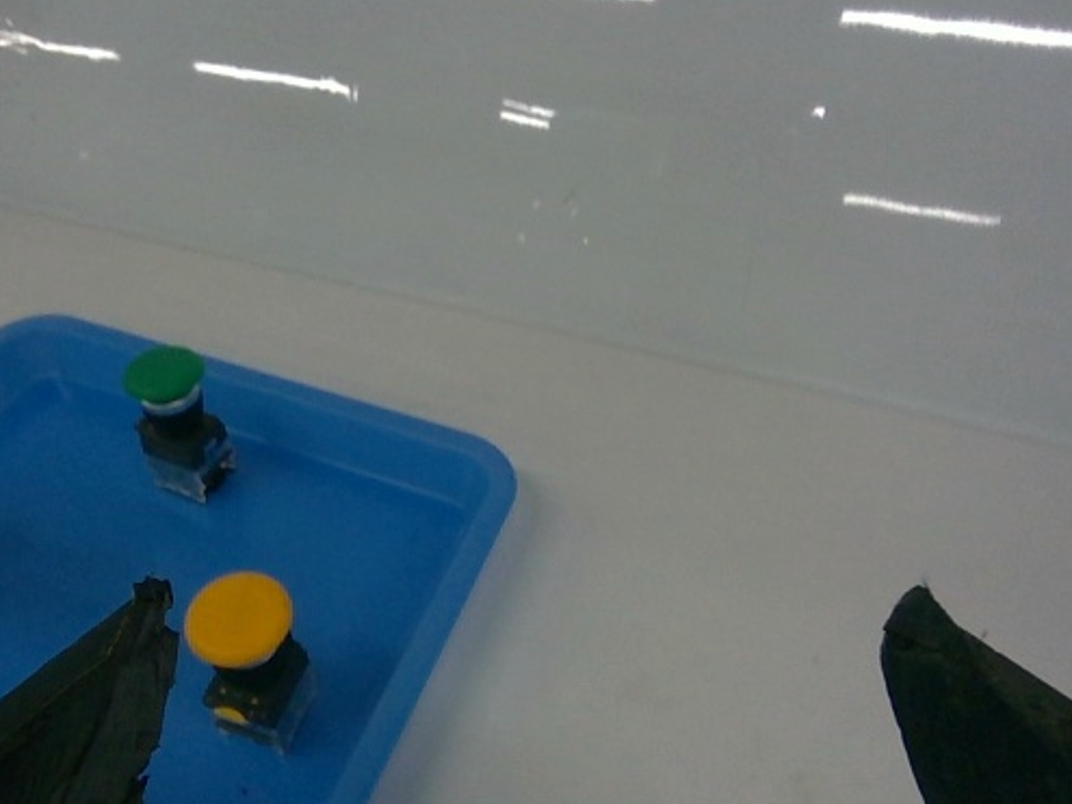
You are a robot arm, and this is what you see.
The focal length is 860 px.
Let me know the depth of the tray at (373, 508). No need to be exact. About 44 centimetres from the camera.
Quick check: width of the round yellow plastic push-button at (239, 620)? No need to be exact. 4 centimetres wide.
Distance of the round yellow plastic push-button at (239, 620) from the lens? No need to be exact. Depth: 30 centimetres.
